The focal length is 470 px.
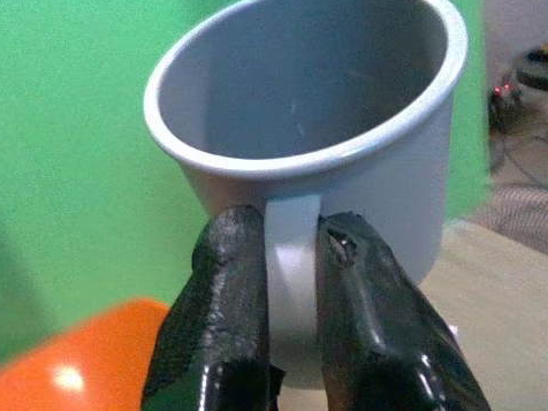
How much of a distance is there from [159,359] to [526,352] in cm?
36.4

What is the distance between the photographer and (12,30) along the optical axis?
317 millimetres

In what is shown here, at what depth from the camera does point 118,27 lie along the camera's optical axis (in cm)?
34.0

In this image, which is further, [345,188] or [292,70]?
[292,70]

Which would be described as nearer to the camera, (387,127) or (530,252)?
(387,127)

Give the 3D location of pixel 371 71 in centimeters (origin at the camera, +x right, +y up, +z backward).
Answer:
(3.0, 4.1, -14.8)

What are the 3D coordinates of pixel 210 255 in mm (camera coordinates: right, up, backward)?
(-11, -8, -78)

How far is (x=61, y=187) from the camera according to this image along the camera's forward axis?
36.5 cm

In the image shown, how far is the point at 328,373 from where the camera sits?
0.08 meters

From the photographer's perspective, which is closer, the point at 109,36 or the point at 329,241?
the point at 329,241

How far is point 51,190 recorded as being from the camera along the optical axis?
0.36 m

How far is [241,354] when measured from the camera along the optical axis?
6.1 centimetres

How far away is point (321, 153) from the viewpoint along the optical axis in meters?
0.09

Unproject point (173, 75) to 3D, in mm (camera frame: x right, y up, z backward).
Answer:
(-29, 37, -131)

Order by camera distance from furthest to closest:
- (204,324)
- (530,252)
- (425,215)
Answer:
(530,252)
(425,215)
(204,324)

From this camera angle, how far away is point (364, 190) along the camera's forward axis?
0.10 meters

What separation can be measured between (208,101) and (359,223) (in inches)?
3.10

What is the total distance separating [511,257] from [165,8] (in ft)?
1.22

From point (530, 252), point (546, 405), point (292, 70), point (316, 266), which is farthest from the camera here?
point (530, 252)

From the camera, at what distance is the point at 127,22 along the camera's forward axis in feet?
1.12

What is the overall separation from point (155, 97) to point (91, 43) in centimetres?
25.8

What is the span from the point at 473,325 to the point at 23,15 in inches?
16.22

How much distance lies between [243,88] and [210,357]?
0.368 feet
